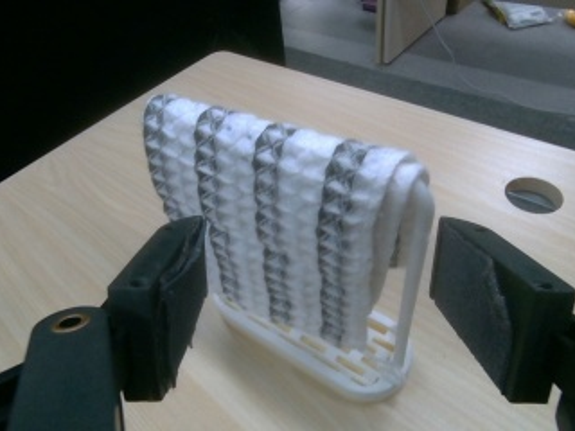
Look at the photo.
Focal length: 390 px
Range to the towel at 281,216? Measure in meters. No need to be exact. 0.18 meters
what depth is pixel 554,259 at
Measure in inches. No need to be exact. 13 inches
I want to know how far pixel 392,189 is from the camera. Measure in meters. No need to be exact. 0.15 meters
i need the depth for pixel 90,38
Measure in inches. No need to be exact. 43 inches
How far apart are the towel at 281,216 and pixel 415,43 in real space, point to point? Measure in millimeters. 1946 millimeters
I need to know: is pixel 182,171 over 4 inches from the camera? yes
